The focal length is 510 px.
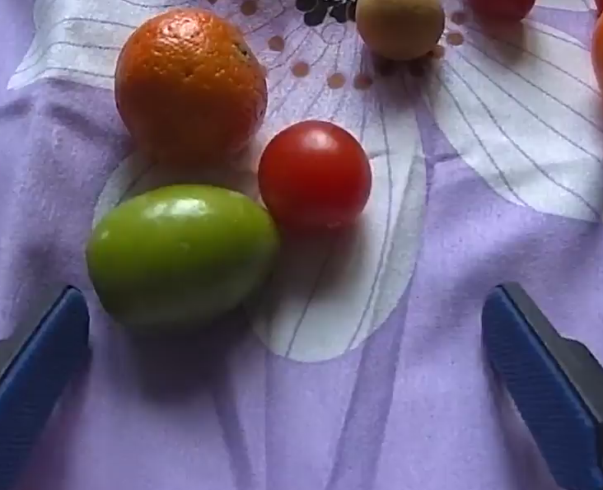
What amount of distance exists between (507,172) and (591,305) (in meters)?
0.043

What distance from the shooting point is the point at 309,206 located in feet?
0.377

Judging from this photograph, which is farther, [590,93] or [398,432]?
[590,93]

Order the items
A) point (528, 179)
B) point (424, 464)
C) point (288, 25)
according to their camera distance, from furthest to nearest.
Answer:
point (288, 25) > point (528, 179) > point (424, 464)

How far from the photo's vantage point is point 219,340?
0.393 feet

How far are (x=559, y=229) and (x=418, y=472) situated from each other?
70mm

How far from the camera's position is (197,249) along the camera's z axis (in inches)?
4.11

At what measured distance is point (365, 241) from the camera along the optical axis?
0.126 metres

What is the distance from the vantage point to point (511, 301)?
4.01 inches

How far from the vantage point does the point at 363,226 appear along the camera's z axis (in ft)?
0.419

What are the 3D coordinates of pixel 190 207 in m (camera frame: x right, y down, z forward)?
(-0.024, -0.008, 0.107)

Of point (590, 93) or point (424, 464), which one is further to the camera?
point (590, 93)

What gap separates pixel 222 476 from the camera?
0.349 feet

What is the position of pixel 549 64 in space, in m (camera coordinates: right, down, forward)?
(0.079, -0.054, 0.139)

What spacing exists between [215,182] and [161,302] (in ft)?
0.128

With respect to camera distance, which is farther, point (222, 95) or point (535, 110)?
point (535, 110)

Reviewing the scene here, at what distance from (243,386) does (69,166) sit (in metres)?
0.069

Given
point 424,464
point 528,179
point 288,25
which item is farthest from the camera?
point 288,25

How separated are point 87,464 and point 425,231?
0.102 metres

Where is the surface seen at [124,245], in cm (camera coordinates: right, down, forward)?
(-3.7, 0.1, 10.2)

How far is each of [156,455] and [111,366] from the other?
2.4cm

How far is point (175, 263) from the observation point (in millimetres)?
103

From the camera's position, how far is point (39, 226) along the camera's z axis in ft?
0.356
